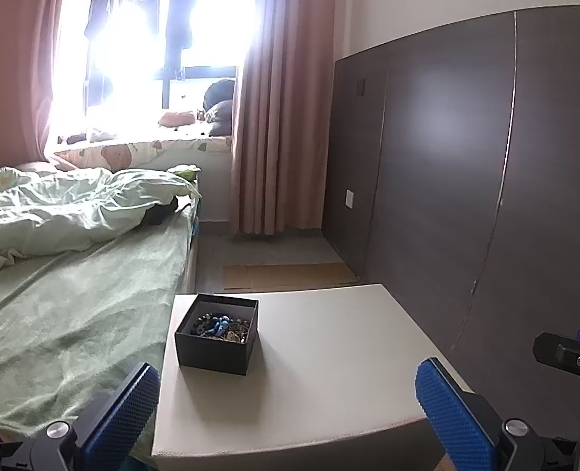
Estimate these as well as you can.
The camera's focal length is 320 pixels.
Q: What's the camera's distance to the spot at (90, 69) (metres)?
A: 1.868 metres
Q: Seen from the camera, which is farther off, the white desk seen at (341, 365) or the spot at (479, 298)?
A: the spot at (479, 298)
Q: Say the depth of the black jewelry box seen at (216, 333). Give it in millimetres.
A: 454 millimetres
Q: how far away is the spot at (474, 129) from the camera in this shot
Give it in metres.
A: 0.811 metres
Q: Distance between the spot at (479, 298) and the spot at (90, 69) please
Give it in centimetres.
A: 272.4 centimetres
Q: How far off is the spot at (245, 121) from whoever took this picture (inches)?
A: 71.1 inches
